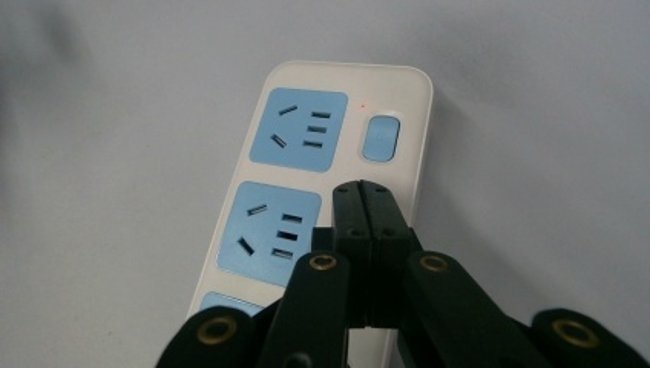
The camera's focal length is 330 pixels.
Would you say the point at column 322, row 16 or the switch at column 380, row 138 is farther from the camera? the point at column 322, row 16
Work out how far the point at column 552, row 175 is from the camera's viewpoint. 12.8cm
How far back from the lens is the point at column 431, row 172? 14.2cm
Tell me the distance from the viewpoint to the point at column 373, row 75. 13.0cm
Compute the norm of the vector from the point at column 325, row 282 to the point at column 34, row 68. 29.6cm
Find the depth of the point at column 325, row 282. 6.4cm
Depth reading at the point at column 103, row 316? 15.9cm
So how far away from us is the point at column 34, row 68 in this picture? 24.2cm
